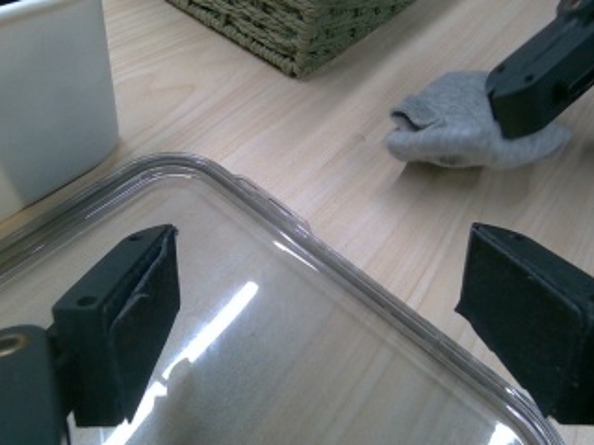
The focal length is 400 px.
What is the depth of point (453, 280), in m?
0.172
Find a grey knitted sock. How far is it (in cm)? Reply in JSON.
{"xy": [448, 134], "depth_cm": 15.9}
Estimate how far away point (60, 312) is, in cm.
6.4
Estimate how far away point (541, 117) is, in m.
0.142
